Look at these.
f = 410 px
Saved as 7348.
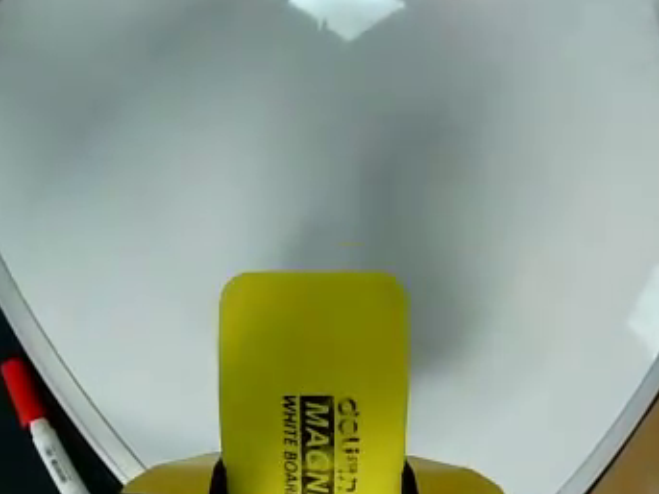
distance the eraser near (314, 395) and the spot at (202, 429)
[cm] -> 10.9cm.
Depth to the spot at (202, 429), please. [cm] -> 16.7cm.
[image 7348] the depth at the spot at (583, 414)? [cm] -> 17.4cm.
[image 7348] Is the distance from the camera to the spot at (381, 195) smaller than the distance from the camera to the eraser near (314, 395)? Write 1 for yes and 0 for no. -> 0
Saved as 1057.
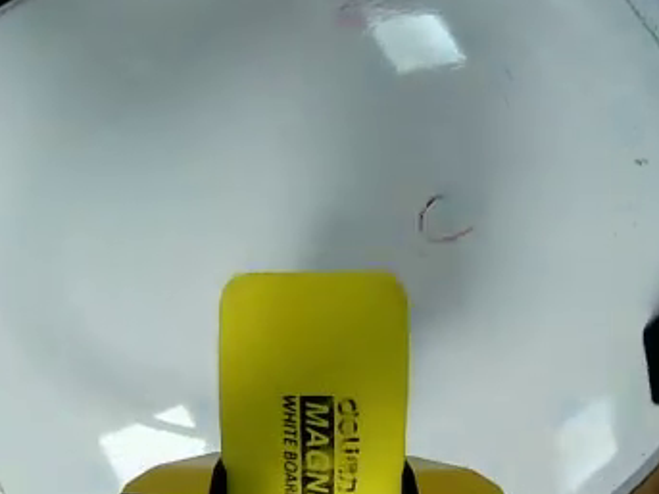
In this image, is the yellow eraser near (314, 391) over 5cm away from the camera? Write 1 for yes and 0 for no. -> 1
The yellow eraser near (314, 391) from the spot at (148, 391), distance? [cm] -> 14.9cm.
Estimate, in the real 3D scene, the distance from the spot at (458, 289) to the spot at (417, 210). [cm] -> 5.2cm.
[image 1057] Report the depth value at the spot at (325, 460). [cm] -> 8.3cm.
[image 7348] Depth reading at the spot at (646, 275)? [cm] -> 19.1cm.
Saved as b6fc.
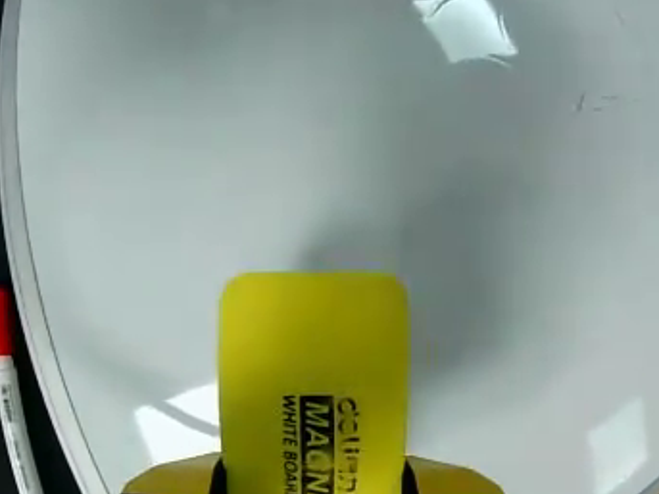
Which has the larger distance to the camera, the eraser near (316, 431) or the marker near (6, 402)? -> The marker.
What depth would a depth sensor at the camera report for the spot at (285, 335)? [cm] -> 9.1cm.
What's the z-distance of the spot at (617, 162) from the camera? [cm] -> 20.3cm.
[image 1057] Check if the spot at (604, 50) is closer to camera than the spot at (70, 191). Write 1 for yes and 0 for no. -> 0
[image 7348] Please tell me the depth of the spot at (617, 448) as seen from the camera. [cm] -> 17.1cm.
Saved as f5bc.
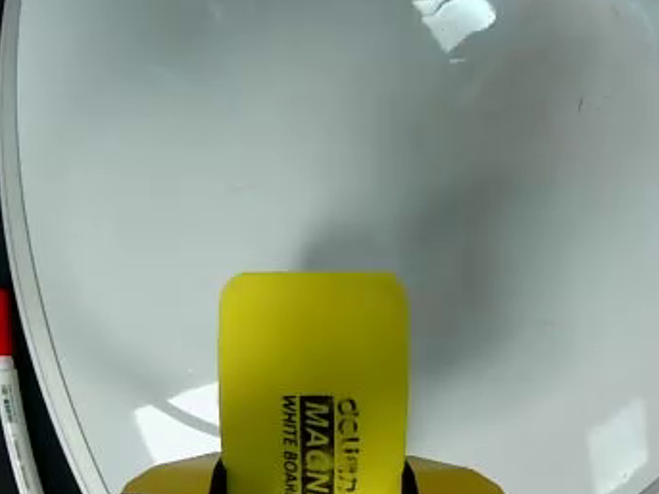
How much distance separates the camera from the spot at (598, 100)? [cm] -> 20.9cm.
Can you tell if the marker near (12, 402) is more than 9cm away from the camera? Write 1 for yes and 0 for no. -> 1
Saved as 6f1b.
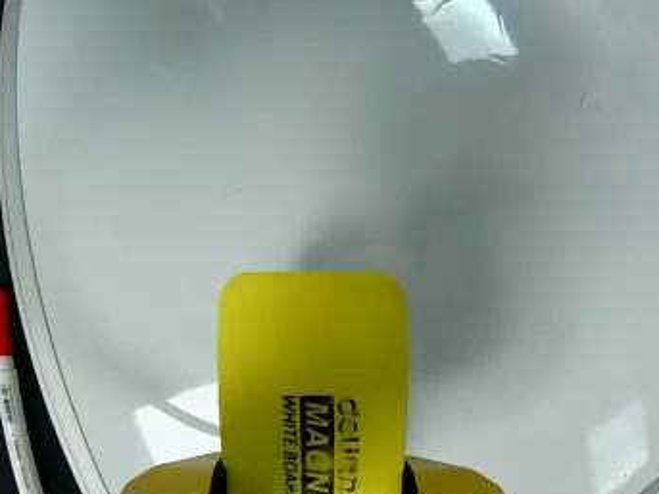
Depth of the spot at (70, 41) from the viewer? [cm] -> 19.5cm.
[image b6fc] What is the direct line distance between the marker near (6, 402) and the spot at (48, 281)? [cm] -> 7.5cm.
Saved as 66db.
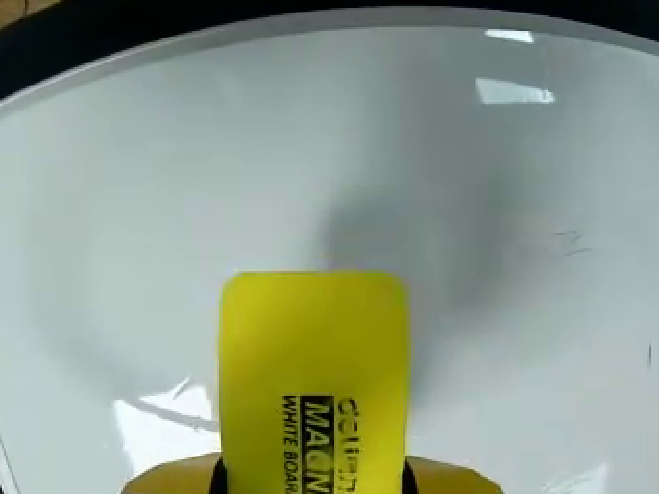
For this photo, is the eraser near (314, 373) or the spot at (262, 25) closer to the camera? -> The eraser near (314, 373).
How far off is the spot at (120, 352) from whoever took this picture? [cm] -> 18.7cm.
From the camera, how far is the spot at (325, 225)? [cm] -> 20.1cm.
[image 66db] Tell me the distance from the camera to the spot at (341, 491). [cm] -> 8.0cm.
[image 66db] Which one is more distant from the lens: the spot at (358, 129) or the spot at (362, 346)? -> The spot at (358, 129).
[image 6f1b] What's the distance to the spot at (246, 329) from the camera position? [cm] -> 9.2cm.
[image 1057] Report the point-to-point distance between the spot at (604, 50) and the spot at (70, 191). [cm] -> 45.8cm.
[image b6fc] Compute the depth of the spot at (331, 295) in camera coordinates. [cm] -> 9.4cm.
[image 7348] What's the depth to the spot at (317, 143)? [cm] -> 19.7cm.
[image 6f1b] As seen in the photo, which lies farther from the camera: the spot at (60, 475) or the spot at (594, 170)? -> The spot at (594, 170).
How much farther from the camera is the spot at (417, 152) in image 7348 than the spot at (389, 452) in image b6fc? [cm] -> 11.2cm.
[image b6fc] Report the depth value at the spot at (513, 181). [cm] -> 19.5cm.
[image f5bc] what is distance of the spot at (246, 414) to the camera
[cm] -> 8.7cm.
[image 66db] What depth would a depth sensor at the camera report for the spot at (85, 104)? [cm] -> 19.9cm.
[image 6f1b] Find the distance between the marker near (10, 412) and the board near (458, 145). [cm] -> 28.1cm.
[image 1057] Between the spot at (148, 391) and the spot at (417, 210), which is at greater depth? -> The spot at (417, 210).
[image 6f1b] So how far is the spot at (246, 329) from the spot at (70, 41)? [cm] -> 23.4cm.
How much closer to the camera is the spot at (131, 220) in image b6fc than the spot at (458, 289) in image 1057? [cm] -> 4.9cm.
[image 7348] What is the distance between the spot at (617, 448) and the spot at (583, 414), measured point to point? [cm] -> 4.2cm.
